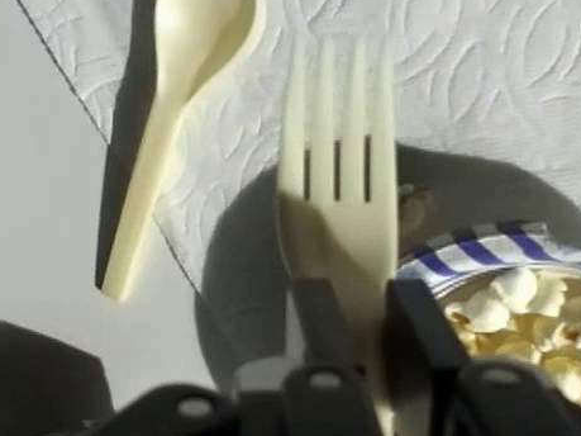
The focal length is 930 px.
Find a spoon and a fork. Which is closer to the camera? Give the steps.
Spoon: pixel (205, 13), depth ≈ 31.5 cm
Fork: pixel (334, 171), depth ≈ 18.4 cm
Comparison: 18.4 < 31.5
Closer to the camera: fork
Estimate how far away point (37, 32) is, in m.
0.35
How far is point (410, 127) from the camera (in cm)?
30.7
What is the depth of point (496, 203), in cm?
30.5
